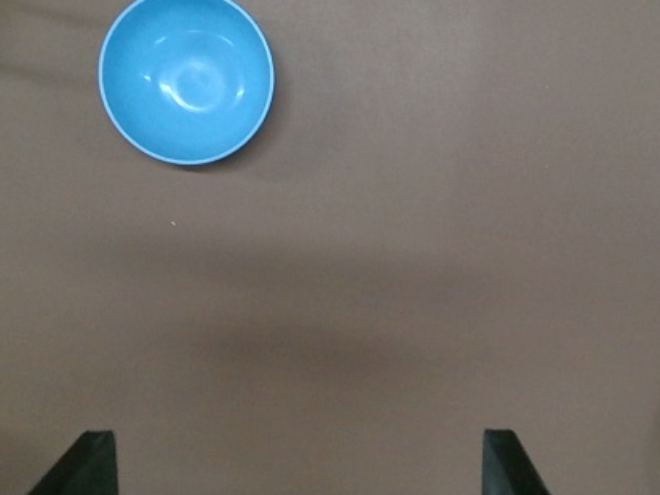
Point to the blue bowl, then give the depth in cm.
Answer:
[187,77], 50.7 cm

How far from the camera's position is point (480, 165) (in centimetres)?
53.3

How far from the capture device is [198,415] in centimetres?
57.4

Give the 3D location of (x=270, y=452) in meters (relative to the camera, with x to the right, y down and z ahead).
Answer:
(-0.054, 0.188, 0.581)

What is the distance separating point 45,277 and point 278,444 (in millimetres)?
257

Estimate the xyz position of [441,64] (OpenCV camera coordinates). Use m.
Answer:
(0.095, -0.156, 0.517)

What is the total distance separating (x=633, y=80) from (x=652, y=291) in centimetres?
19.0

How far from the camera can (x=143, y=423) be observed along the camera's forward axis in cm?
57.5

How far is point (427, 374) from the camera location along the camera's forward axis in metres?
0.568

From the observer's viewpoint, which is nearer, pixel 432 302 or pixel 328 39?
pixel 328 39

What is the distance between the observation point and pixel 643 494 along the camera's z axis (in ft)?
1.943

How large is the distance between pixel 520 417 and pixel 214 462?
0.284 m

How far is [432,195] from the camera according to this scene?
538 millimetres

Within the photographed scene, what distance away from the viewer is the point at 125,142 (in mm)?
528

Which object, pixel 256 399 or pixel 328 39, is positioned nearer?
pixel 328 39

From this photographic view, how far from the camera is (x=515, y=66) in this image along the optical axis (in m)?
0.517

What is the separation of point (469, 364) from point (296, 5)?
0.350 m

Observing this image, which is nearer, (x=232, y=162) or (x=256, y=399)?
(x=232, y=162)
